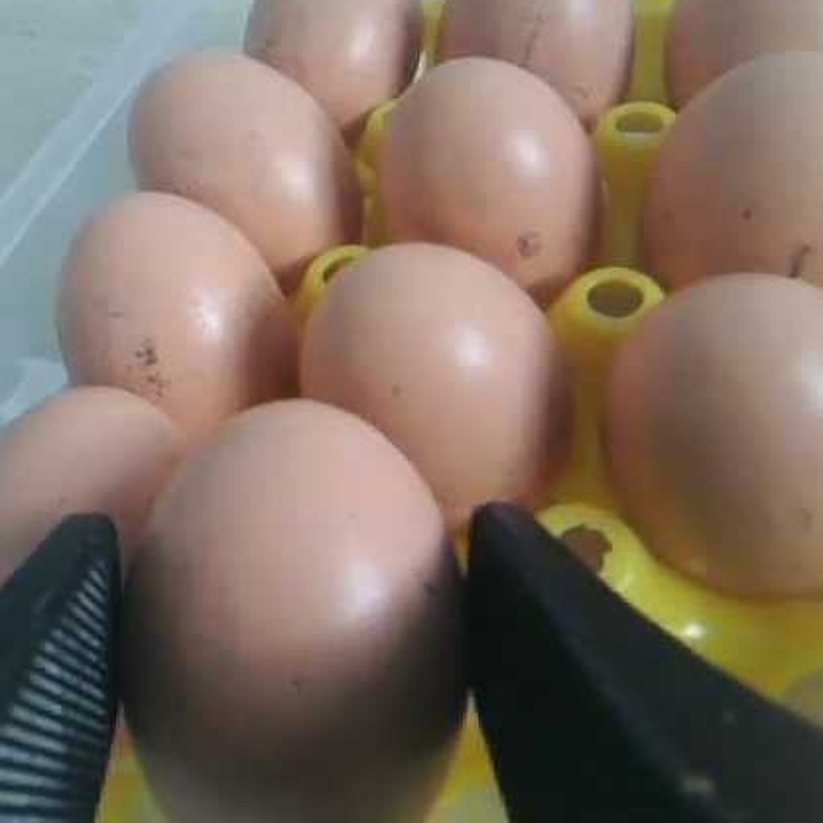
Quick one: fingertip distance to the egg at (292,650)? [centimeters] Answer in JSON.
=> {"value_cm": 2.3}
